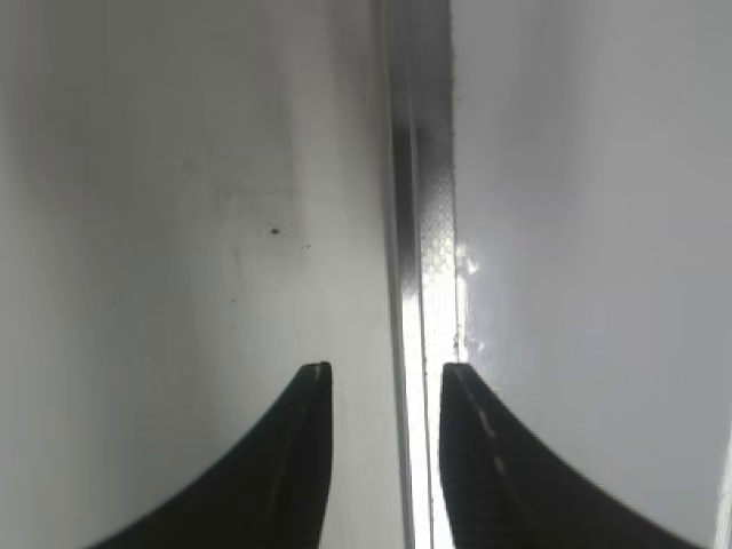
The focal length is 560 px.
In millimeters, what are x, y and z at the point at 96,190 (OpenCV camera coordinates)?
(-78, -19, 165)

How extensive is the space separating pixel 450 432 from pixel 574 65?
0.111 meters

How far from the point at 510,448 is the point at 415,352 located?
101 millimetres

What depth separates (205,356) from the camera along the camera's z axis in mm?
182

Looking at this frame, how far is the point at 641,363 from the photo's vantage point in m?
0.187

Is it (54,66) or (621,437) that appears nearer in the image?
(54,66)

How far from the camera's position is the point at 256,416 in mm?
189

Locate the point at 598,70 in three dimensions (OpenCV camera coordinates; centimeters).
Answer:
(6.5, -5.2, 15.9)

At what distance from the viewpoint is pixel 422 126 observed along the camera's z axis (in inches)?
6.38

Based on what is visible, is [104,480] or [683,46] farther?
[104,480]

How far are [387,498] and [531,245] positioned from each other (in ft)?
0.337

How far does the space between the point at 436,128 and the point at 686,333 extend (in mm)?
107

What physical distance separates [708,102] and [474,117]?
2.66 inches

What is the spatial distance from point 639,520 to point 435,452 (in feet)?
0.444

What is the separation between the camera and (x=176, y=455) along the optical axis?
0.192m

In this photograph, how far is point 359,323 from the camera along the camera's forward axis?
18.0cm

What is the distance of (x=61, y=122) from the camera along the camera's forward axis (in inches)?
6.27

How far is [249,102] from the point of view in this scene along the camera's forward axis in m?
0.160

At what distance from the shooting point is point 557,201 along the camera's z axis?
0.170 metres

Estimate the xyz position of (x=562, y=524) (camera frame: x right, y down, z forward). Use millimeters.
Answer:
(22, 31, 65)
